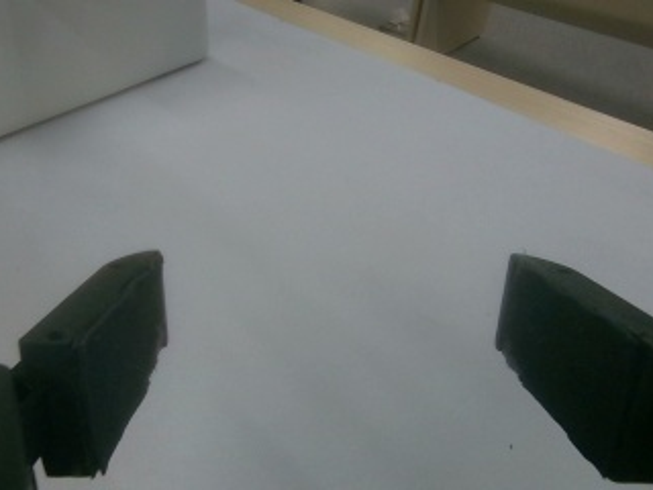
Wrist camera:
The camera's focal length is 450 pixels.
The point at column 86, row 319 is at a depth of 3 inches.
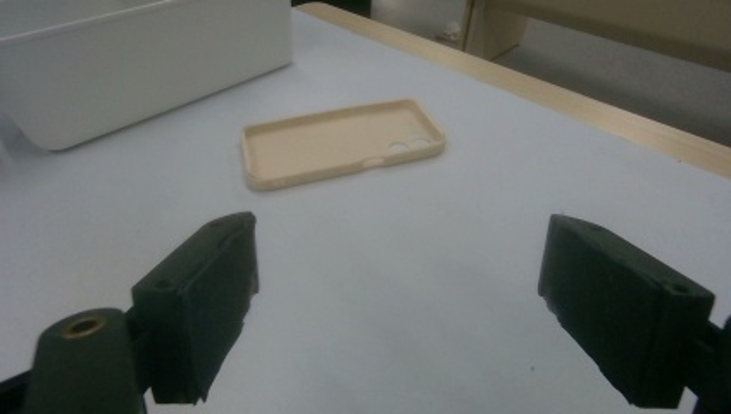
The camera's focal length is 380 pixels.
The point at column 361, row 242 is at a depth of 10 inches.
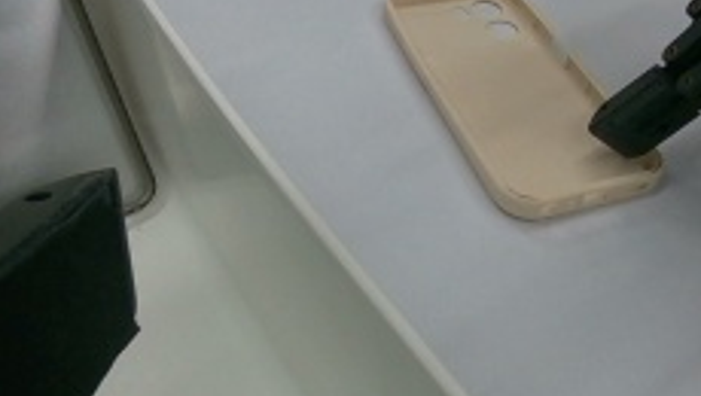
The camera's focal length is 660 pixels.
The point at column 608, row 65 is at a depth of 14 inches.
